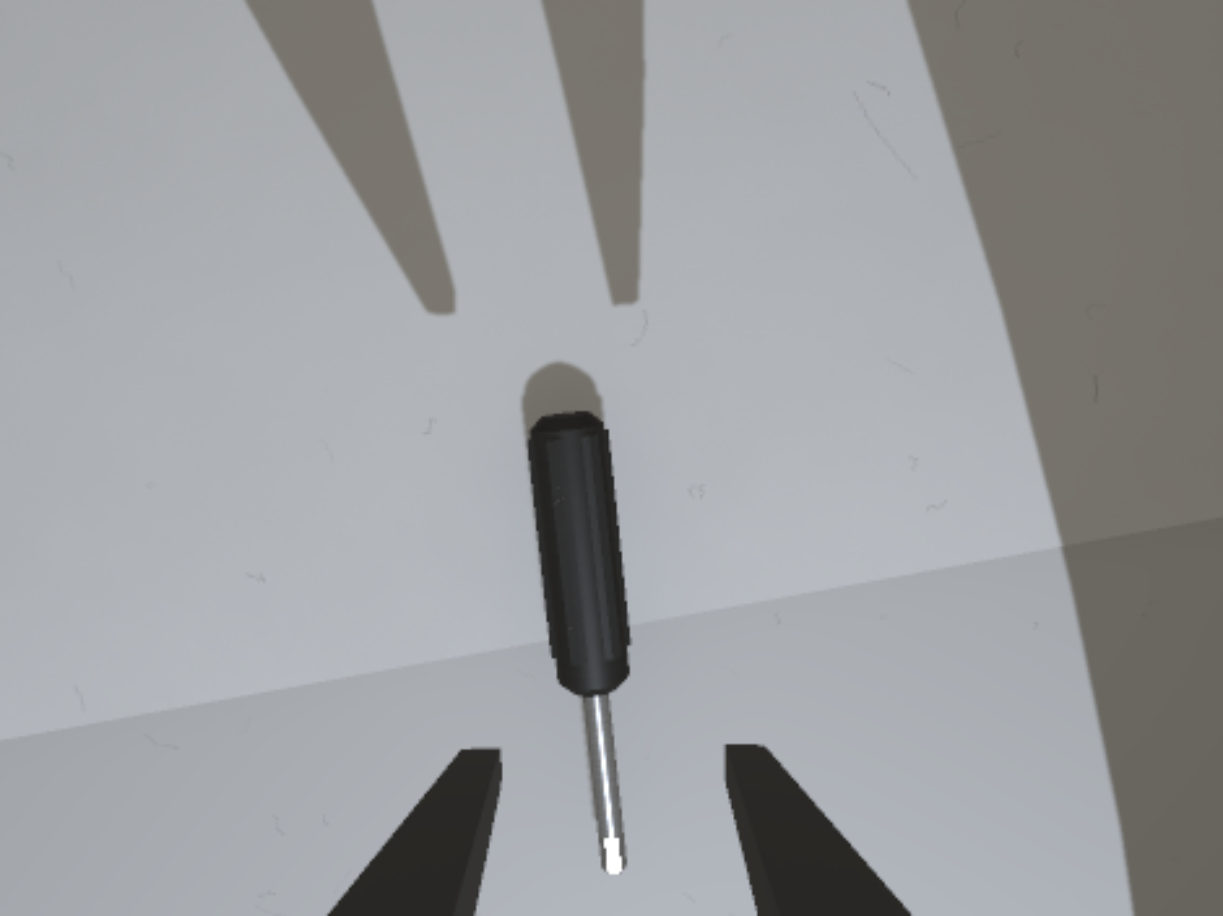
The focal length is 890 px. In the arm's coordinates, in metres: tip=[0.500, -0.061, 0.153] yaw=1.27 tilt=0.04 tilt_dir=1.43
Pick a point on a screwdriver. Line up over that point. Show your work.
Screwdriver: pixel (584, 592)
Going straight down, the gripper lands at: (596, 612)
Offset right in the picture ≈ -0.003 m
Offset up in the picture ≈ 0.005 m
Picture right, in the arm's axes = (cos(yaw), sin(yaw)) = (cos(1.27), sin(1.27)) = (0.296, 0.955)
Picture up, in the arm's axes = (-sin(yaw), cos(yaw)) = (-0.955, 0.296)
Move = offset right * picture right + offset up * picture up = -0.003 * (0.296, 0.955) + 0.005 * (-0.955, 0.296) = (-0.006, -0.001) m
New position = tip + move = (0.500, -0.061) + (-0.006, -0.001) = (0.494, -0.062) m
Distance to move = sqrt((-0.006)^2 + (-0.001)^2) = 0.006 m
Lined up before moving (within 0.02 m)? 0.006 < 0.02, so yes
